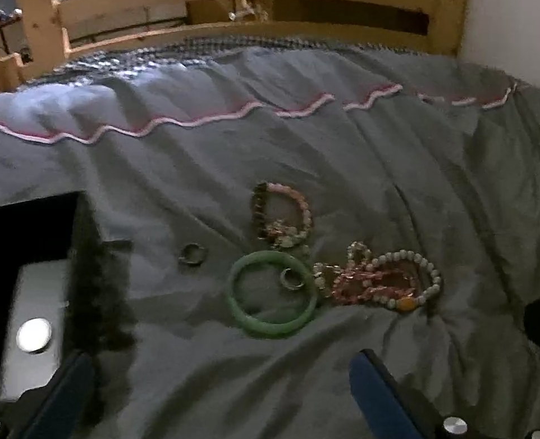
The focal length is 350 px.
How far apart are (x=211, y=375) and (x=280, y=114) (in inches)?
12.74

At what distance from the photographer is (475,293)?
259 mm

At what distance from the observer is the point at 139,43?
72.8 cm

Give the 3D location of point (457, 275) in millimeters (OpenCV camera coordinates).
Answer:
(170, 44, 276)

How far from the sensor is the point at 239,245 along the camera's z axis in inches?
11.43

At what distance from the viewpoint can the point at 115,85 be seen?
485 millimetres

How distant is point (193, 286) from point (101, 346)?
0.087 m

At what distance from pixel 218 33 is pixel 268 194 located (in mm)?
619

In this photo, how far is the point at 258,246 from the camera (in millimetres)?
293

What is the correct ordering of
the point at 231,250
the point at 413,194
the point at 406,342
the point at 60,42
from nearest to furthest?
the point at 406,342
the point at 231,250
the point at 413,194
the point at 60,42

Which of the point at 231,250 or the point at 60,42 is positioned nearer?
the point at 231,250

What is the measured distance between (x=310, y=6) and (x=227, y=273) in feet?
2.669

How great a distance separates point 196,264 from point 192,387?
0.105 meters

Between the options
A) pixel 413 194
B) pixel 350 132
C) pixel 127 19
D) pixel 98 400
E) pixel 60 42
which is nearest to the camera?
pixel 98 400

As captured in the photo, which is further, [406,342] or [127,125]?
[127,125]

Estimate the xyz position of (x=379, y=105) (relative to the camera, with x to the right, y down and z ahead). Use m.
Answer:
(0.152, -0.158, 0.445)

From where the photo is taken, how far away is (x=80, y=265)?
8.45 inches

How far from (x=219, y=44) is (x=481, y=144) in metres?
0.609

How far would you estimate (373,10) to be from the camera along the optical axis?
2.619 feet

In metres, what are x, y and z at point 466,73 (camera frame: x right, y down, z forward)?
(0.383, -0.287, 0.547)

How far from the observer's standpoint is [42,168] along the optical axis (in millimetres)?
334

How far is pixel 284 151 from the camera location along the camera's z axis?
0.361 meters
